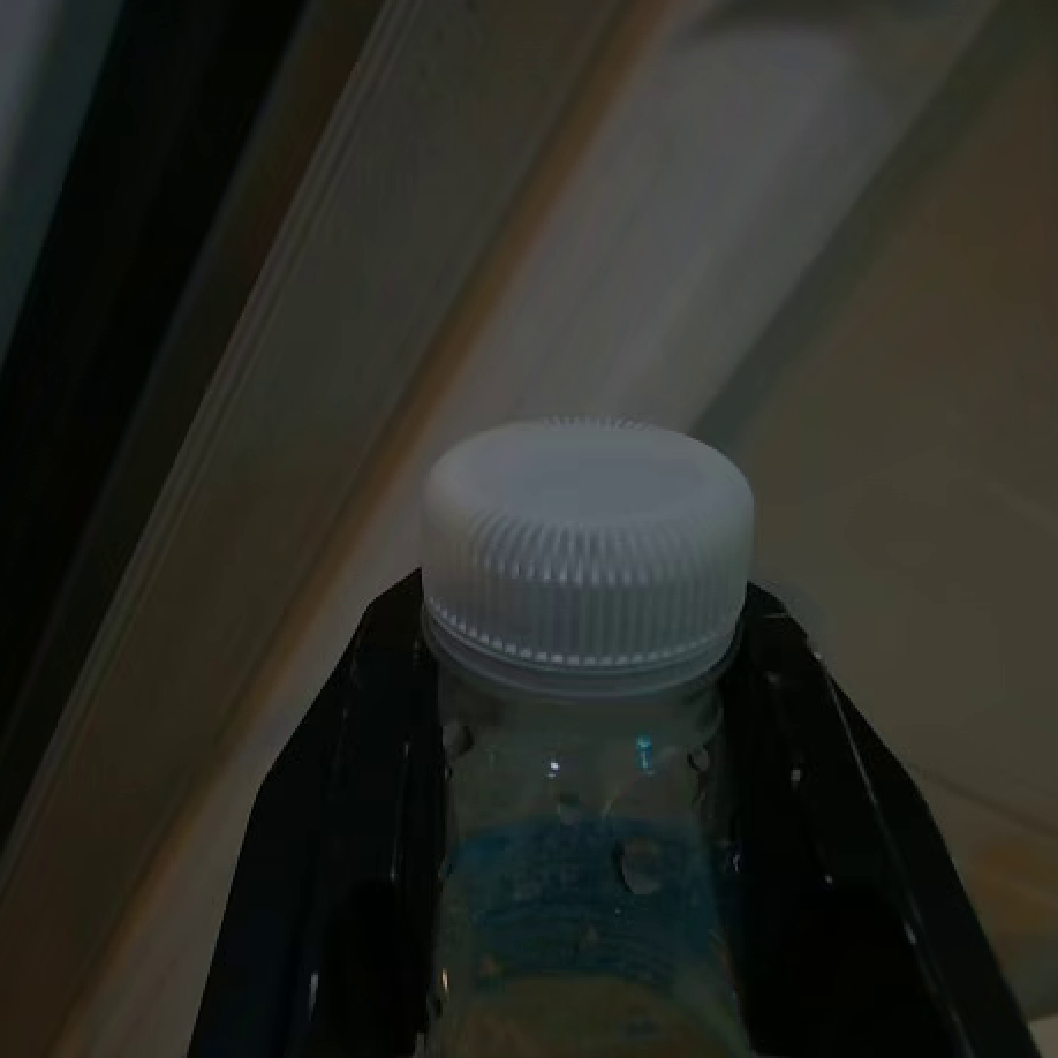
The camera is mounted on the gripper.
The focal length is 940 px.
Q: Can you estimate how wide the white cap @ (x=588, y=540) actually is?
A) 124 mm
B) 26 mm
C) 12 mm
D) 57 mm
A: B
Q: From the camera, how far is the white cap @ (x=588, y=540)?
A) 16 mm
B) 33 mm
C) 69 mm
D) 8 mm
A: C
